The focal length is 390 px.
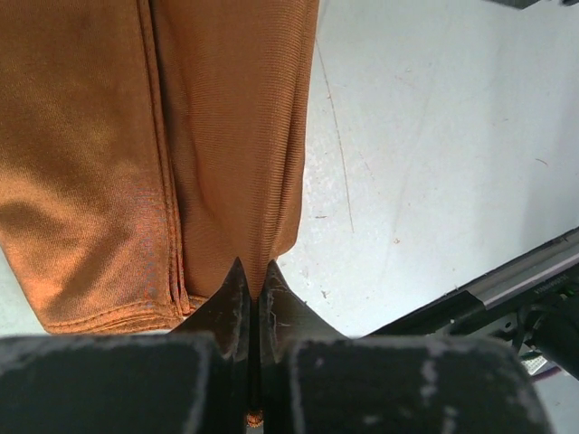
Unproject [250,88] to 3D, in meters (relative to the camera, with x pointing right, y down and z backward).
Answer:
(-0.013, -0.041, -0.124)

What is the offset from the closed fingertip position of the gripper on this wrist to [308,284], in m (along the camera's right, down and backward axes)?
(0.023, 0.024, -0.099)

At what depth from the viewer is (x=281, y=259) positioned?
231 mm

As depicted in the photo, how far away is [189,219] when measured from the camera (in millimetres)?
187

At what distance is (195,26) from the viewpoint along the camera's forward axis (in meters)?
0.141

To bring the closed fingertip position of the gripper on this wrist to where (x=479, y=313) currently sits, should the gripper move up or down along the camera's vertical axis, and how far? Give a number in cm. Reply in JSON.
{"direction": "down", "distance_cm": 6.1}

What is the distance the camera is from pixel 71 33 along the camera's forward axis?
0.142m

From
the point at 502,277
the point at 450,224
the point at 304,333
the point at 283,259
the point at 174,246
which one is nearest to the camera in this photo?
the point at 304,333

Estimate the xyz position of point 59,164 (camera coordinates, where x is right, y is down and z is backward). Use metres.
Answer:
(-0.098, -0.022, -0.158)

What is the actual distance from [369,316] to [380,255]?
0.169 feet

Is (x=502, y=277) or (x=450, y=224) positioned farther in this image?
(x=502, y=277)

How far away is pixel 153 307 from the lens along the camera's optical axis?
20.0 cm

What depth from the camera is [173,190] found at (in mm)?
180

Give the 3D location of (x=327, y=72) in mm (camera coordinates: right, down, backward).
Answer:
(18, -70, -191)

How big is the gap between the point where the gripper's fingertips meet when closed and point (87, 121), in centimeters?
9.3

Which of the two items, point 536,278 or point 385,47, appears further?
point 536,278

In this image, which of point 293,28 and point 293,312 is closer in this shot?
point 293,312

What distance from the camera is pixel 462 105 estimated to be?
0.232 metres

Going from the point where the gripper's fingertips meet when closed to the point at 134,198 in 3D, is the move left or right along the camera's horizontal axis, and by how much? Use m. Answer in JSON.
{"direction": "left", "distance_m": 0.060}

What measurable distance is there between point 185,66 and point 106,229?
82mm

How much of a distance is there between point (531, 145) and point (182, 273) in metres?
0.240

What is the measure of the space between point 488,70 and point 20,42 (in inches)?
9.12

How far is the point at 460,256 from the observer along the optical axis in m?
0.293

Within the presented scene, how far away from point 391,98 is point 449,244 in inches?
4.87

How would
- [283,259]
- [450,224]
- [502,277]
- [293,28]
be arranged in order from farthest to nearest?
[502,277] → [450,224] → [283,259] → [293,28]

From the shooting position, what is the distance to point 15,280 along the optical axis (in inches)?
6.89

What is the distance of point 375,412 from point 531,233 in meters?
0.336
